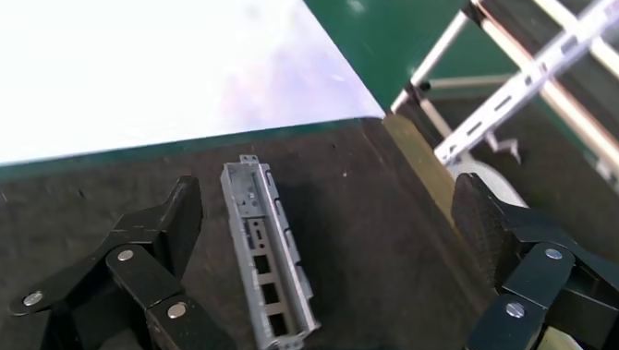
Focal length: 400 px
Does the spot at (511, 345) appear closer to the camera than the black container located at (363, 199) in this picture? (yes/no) yes
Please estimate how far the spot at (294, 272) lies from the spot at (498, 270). around 144 millimeters
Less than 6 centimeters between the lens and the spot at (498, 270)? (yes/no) no
